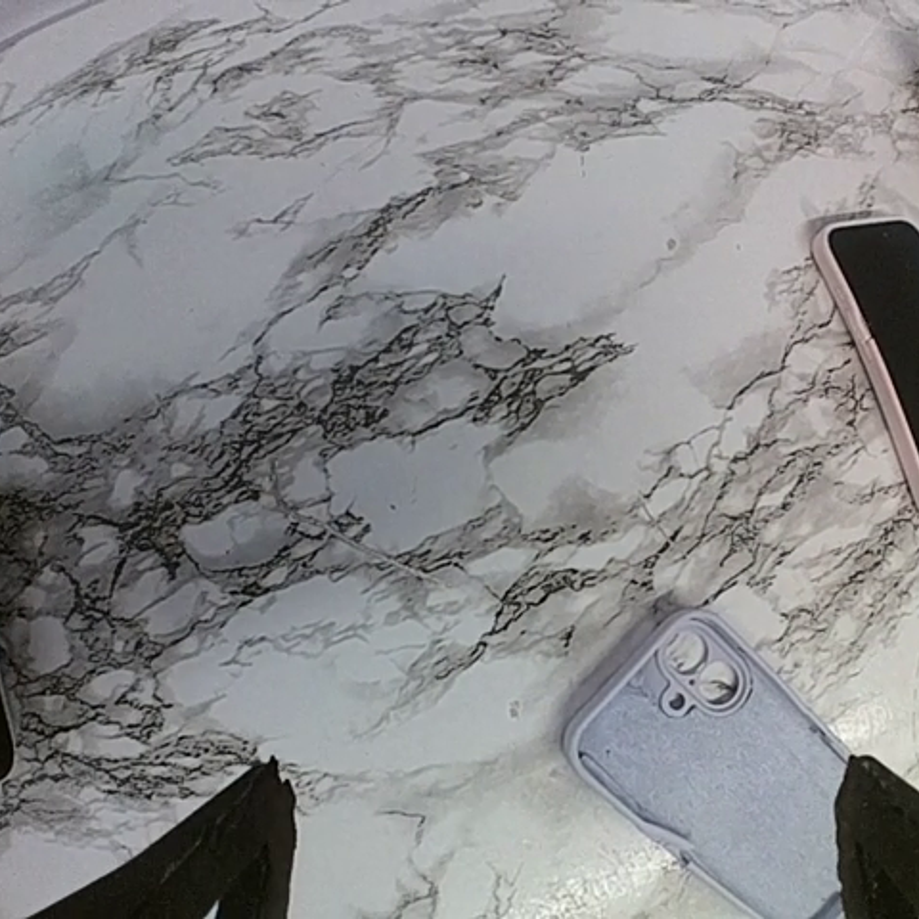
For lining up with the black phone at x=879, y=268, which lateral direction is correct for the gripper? Right
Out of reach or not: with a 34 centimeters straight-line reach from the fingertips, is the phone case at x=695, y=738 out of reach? No
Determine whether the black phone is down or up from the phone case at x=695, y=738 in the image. Up
